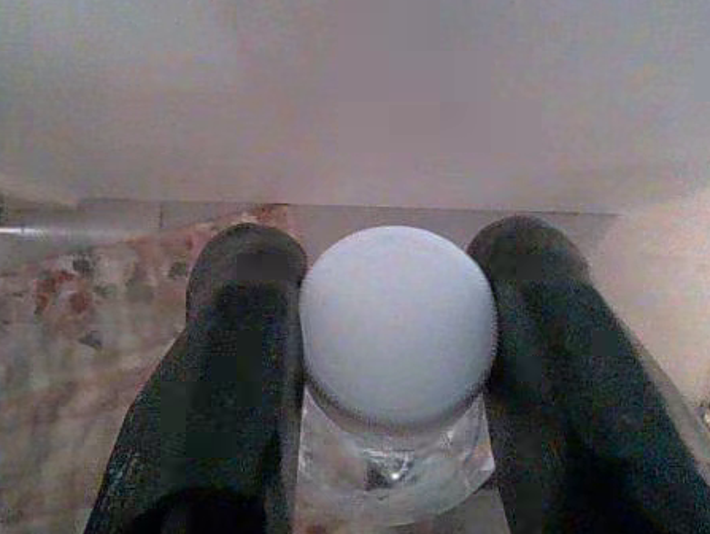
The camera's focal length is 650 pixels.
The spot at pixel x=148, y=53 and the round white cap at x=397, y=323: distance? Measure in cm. 16 centimetres.
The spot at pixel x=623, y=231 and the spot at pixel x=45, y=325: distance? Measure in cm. 59 centimetres.
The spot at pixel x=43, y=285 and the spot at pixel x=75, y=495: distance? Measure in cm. 21 centimetres.
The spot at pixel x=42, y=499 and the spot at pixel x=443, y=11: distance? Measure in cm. 67 centimetres.
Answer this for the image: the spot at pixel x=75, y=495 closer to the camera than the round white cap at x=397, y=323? No.
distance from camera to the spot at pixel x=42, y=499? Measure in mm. 654 millimetres.
